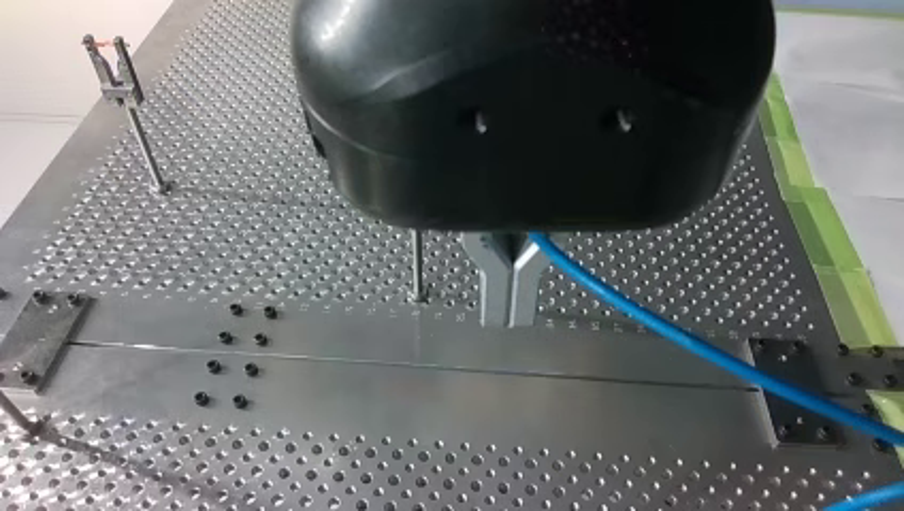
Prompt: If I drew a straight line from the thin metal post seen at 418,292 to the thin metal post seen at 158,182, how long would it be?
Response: 30.7 centimeters

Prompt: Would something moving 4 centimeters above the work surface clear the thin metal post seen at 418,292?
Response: No

